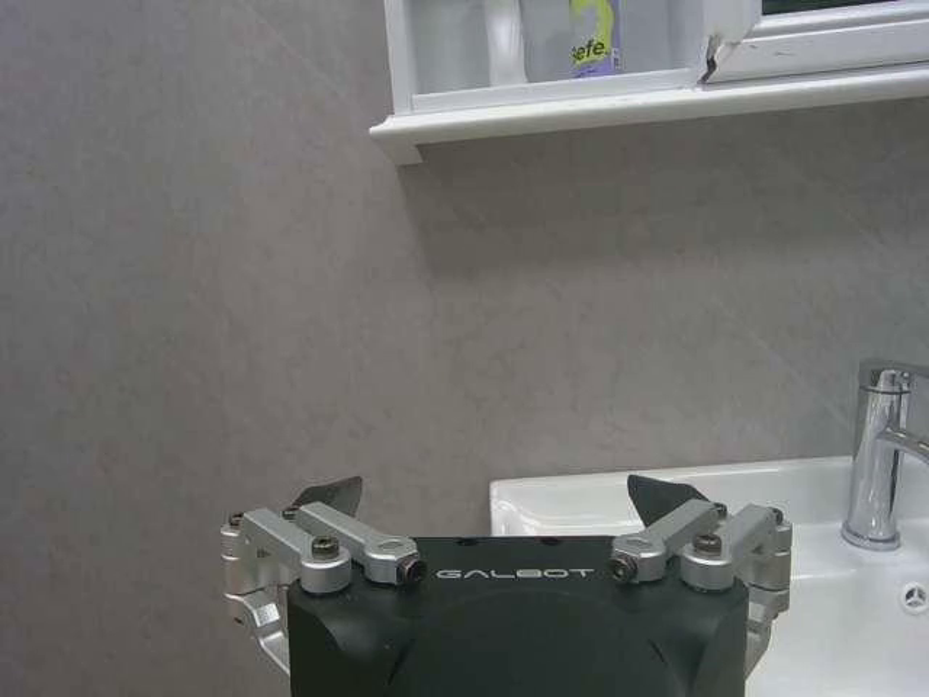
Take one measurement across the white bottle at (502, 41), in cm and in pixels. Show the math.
True size ≈ 3.3 cm
Endpoints: (488, 43), (523, 40)
Size in pixels = √((523 − 488)² + (43 − 40)²) = 35 px
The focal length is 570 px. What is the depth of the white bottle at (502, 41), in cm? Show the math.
Distance from the camera = focal length × true size / size in pixels = 570 × 3.3 / 35 = 53.7 cm
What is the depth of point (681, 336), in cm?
64.1
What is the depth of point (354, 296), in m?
0.655
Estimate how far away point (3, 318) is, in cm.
68.6
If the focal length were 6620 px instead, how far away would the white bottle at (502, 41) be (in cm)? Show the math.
Distance from the camera = focal length × true size / size in pixels = 6620 × 3.3 / 35 = 624.2 cm
